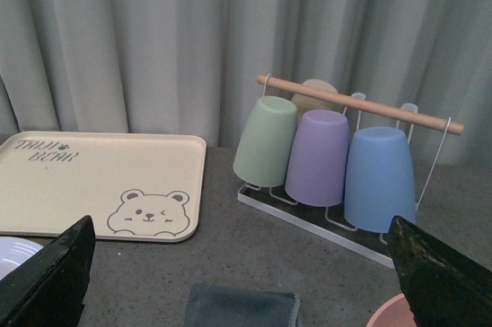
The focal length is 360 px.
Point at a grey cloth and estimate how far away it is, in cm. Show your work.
Position in the image: (233, 322)
Edge pixels: (184, 319), (301, 319)
Apparent size = 301 - 184 = 117 px
Physical size: about 11.9 cm
Depth = focal length * physical size / apparent size = 360 * 11.9 / 117 = 36.6 cm
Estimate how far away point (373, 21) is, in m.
0.604
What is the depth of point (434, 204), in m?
0.539
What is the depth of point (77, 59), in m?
0.608
